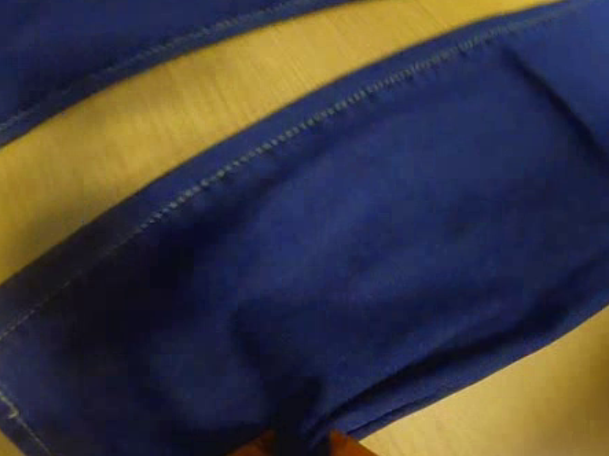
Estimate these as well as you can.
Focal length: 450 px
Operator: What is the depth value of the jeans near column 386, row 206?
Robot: 0.167 meters
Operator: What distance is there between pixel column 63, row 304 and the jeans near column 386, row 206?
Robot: 0.127 meters
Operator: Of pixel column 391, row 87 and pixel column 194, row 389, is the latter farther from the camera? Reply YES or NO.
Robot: NO
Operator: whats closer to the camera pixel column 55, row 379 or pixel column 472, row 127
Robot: pixel column 55, row 379
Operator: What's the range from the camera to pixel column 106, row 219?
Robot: 0.155 meters
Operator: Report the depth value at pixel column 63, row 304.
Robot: 0.143 meters
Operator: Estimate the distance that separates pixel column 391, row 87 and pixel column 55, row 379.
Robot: 0.191 meters
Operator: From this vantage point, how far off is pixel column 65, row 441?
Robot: 0.125 meters
